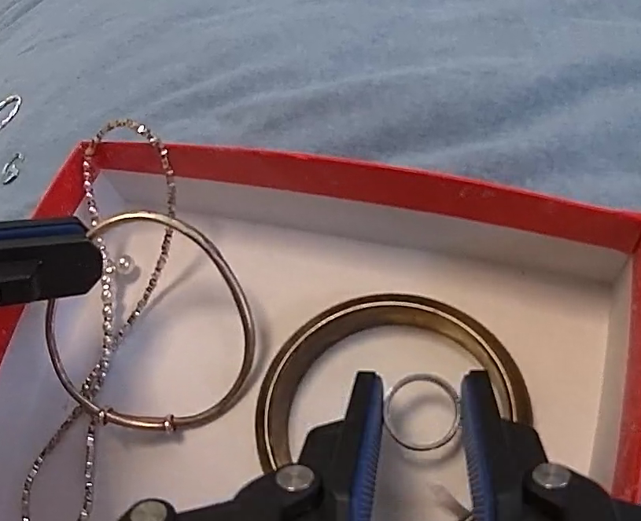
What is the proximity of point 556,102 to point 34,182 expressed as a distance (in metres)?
0.26

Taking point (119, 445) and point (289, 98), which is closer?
point (119, 445)

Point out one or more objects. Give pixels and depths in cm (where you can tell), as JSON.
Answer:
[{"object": "small silver ring", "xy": [423, 412]}, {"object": "dark bangle", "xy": [392, 312]}, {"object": "red-rimmed box", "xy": [634, 328], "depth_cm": 9.6}]

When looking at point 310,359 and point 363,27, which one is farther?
point 363,27

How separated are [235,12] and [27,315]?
20.8cm

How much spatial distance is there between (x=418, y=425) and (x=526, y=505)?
57mm

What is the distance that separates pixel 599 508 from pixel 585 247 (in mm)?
75

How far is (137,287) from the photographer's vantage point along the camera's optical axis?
18.0 cm

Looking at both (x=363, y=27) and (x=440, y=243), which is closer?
(x=440, y=243)

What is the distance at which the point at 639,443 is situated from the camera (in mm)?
75

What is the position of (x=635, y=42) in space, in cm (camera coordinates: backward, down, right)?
(-17.4, -10.5, 14.2)

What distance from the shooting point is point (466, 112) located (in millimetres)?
174

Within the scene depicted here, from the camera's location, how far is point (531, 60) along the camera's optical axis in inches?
7.17

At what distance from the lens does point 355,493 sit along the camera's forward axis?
79mm

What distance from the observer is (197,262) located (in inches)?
7.00

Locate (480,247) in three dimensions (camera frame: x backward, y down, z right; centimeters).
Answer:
(-13.5, -0.4, 4.6)

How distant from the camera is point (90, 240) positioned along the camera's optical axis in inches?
5.42

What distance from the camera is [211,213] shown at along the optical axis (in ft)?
0.58
